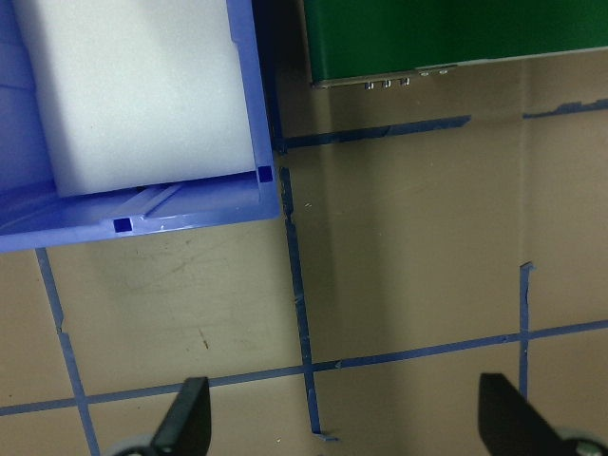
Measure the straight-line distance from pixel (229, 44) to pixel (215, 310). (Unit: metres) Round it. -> 0.23 m
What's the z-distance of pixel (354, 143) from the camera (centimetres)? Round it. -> 39 cm
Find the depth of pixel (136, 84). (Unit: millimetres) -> 339 mm
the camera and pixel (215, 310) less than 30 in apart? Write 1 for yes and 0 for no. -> 1
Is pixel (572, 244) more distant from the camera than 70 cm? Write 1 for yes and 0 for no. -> 0
